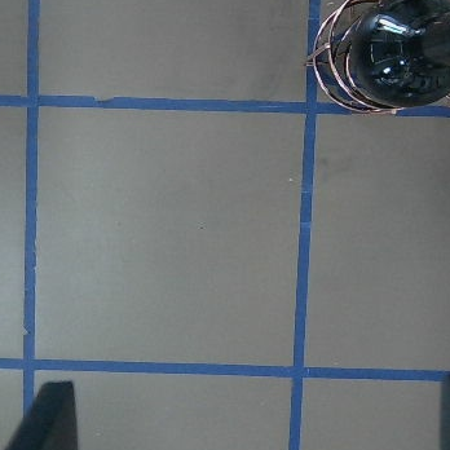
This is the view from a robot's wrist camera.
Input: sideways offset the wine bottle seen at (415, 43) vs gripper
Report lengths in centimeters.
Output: 10.3 cm to the right
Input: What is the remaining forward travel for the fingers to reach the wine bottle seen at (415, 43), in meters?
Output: 0.186 m
